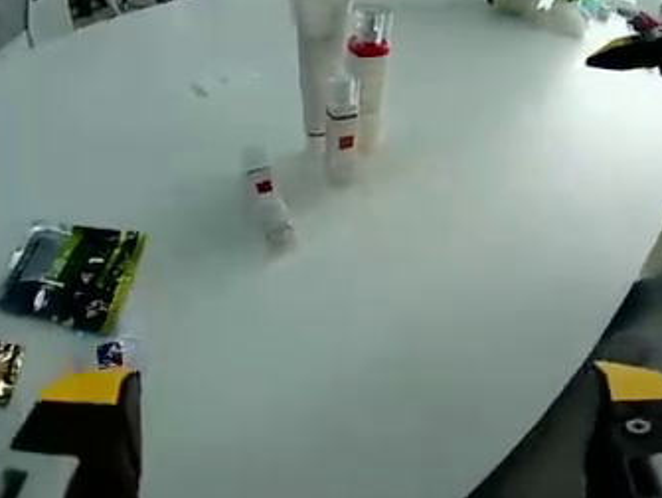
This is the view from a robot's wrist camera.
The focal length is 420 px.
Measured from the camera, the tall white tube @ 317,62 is 379 mm away.
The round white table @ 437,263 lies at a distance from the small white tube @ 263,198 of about 171 mm.
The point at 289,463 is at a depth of 258 mm.
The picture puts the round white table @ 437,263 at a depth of 371 mm.
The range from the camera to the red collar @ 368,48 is 389 mm.
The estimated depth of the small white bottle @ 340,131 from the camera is 393 mm.
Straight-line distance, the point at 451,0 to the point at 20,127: 1070 mm.
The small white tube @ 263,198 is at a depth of 384 mm.
